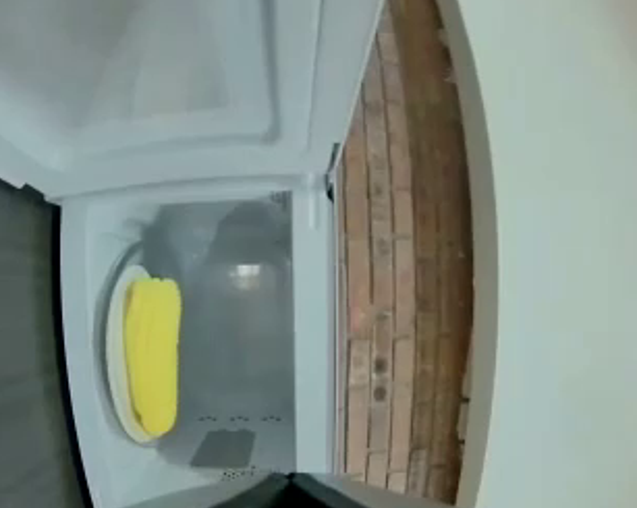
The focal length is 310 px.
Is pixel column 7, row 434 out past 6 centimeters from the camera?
yep
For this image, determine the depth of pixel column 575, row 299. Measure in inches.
25.7 inches
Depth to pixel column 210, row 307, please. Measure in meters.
0.484 meters
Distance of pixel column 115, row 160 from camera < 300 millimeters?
yep
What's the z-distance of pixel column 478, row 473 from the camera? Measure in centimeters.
59.0 centimeters
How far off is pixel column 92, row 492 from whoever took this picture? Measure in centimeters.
19.2 centimeters
